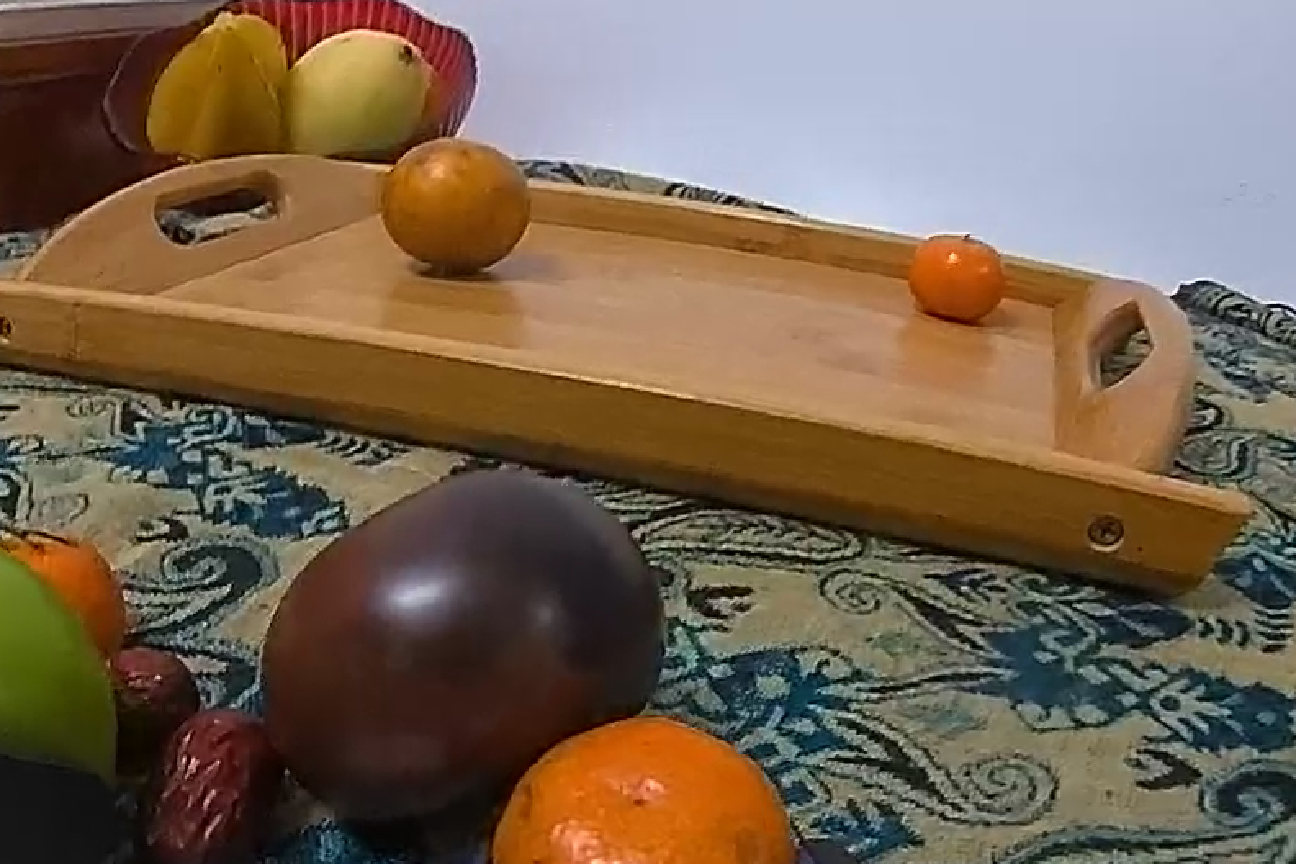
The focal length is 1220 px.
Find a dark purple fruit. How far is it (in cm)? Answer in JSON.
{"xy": [481, 621], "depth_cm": 17.1}
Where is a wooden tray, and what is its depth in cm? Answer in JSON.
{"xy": [745, 339], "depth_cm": 38.9}
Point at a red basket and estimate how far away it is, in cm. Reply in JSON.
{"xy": [445, 110], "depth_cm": 66.0}
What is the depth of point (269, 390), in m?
0.32
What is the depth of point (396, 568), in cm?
17.5
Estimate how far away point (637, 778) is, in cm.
13.9
